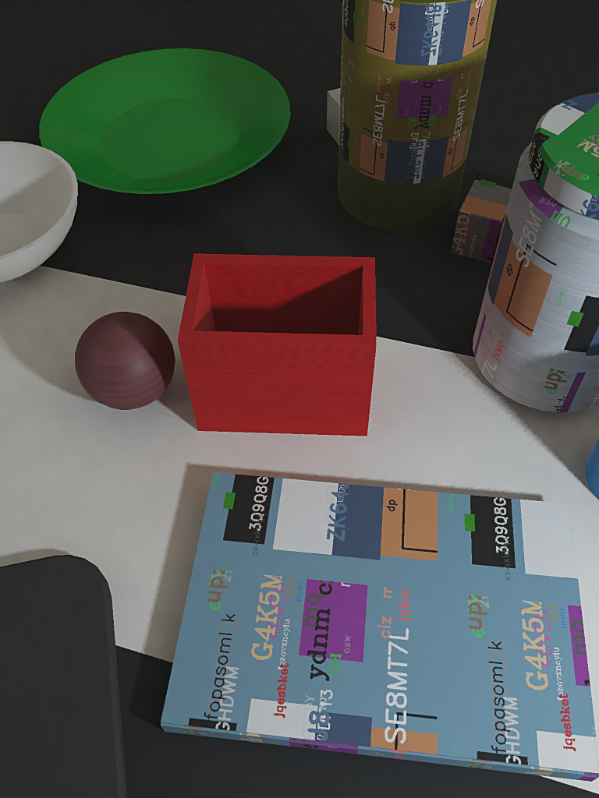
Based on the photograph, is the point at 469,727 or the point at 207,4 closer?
the point at 469,727

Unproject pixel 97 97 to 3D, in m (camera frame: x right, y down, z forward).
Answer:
(-0.162, -0.241, 0.596)

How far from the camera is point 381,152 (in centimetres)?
47.0

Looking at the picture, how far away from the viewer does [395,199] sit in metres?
0.49

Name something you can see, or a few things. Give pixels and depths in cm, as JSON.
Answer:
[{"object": "book", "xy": [387, 626], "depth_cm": 34.0}, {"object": "plate", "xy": [165, 120], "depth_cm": 59.3}]

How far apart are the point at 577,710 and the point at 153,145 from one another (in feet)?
1.56

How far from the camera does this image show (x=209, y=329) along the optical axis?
411mm

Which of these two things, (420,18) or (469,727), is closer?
(469,727)

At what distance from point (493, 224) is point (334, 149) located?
0.16m

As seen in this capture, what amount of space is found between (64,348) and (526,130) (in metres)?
0.39

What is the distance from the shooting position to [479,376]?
0.44m

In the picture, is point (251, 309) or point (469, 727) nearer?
point (469, 727)

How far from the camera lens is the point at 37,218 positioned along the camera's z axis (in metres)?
0.52

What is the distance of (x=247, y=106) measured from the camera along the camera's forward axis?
592 mm

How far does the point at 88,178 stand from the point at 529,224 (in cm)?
32.1

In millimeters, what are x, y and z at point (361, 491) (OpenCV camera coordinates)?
(32, 47, 382)

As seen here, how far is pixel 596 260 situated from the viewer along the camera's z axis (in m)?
0.33

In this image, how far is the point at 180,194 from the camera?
544mm
